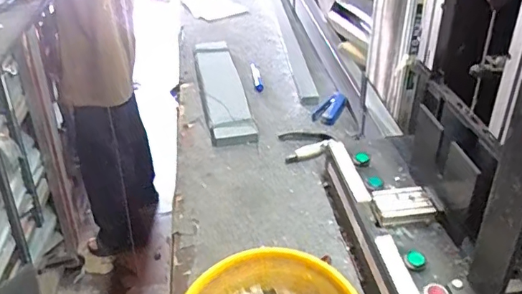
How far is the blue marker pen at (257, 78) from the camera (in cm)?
131.1
